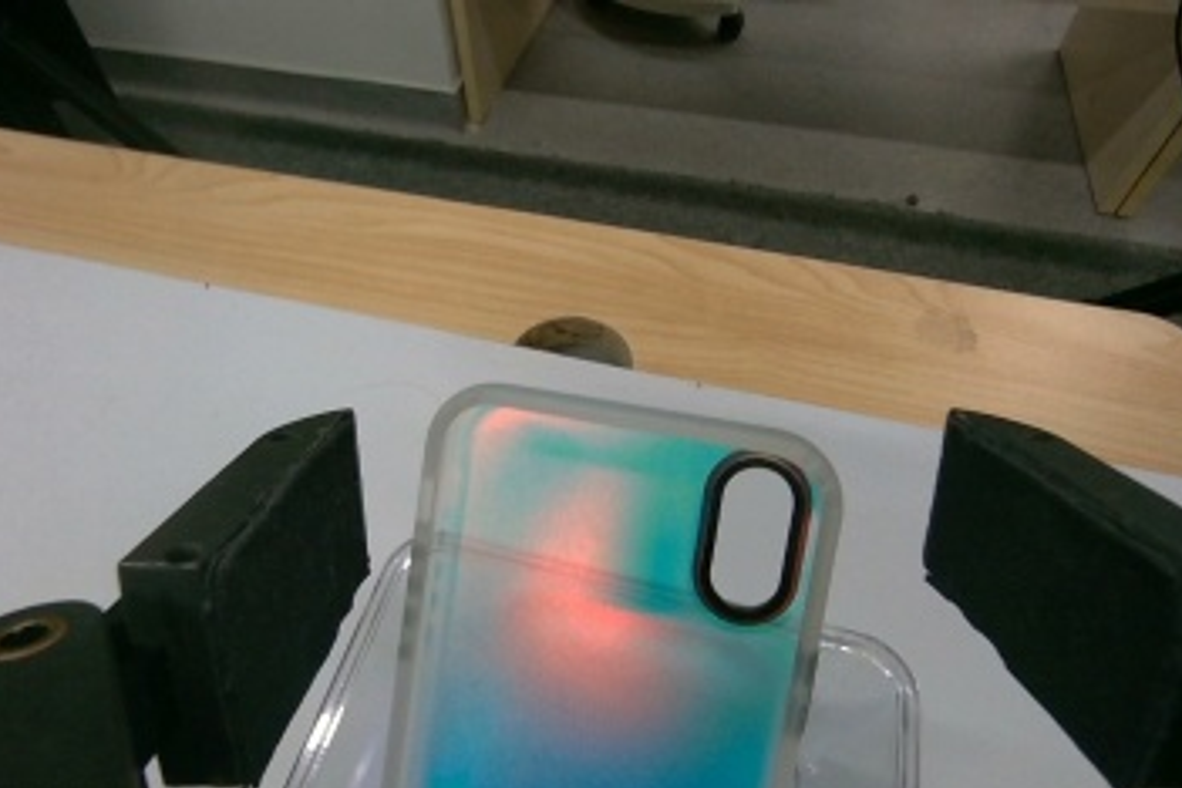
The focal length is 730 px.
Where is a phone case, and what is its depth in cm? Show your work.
Position in the image: (604, 688)
Opposite edges: (407, 590), (815, 644)
Apparent span = √((815 - 407)² + (644 - 590)²) = 412 px
Actual span ≈ 7.4 cm
Distance from the camera = focal length · actual span / apparent span = 730 · 7.4 / 412 = 13.1 cm
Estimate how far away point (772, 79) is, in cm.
152.7
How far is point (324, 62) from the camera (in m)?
1.403
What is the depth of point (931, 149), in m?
1.376
